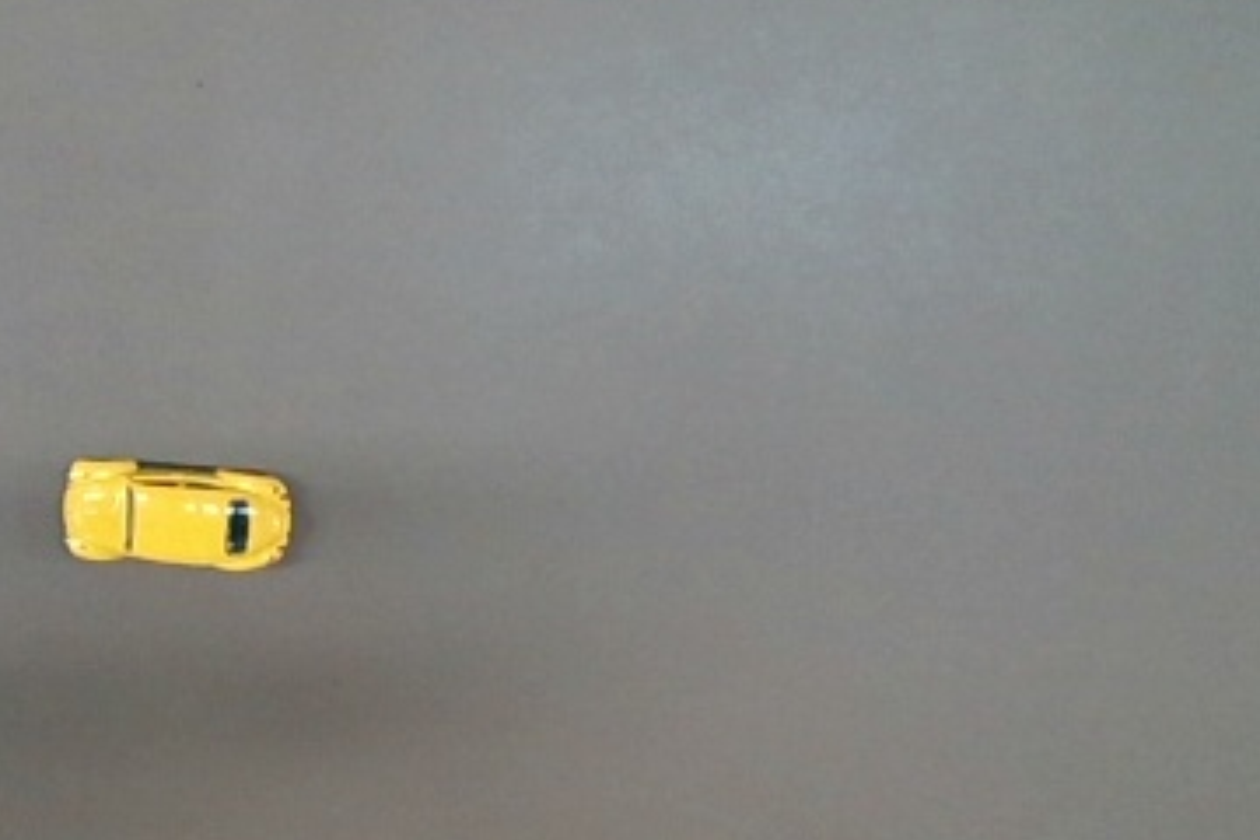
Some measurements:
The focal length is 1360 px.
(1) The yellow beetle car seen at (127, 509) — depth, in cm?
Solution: 61.3 cm.
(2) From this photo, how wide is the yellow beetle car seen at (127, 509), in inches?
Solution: 1.7 in.
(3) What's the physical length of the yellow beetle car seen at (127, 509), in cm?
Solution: 10.4 cm.
